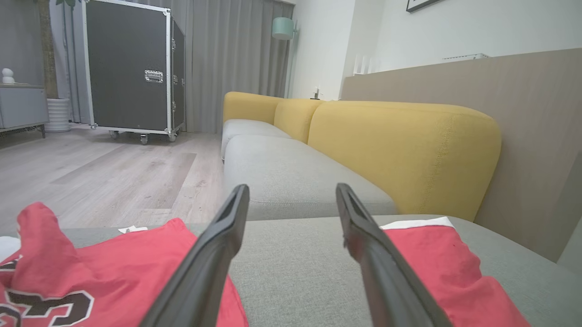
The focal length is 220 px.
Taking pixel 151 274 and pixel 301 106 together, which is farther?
pixel 301 106

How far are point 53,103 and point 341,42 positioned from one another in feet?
9.542

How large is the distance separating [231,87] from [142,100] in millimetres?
1435

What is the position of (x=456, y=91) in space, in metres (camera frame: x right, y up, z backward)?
(0.725, 0.365, -0.954)

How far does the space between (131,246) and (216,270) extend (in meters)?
0.324

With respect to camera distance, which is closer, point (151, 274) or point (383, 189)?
point (151, 274)

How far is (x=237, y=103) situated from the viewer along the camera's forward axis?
8.641 feet

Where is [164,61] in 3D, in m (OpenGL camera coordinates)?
(-1.206, 1.073, -2.078)

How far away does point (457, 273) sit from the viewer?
0.262 metres

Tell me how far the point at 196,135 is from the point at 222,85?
2.791 feet

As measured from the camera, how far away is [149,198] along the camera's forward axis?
122.6cm

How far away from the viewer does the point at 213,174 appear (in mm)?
1705

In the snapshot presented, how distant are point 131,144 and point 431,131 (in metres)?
2.576

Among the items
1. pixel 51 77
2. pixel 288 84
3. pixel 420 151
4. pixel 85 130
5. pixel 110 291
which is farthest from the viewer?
pixel 288 84

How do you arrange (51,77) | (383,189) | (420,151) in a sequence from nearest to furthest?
(420,151)
(383,189)
(51,77)

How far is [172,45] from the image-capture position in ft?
6.991

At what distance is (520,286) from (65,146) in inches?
111.25

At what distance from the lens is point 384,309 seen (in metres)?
0.065

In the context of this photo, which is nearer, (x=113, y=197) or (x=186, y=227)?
(x=186, y=227)

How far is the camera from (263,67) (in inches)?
132.27

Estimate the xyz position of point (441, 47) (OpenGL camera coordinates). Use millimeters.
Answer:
(901, 762, -1293)

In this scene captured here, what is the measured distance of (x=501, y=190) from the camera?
775 millimetres

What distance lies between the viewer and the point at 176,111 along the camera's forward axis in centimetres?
250.8
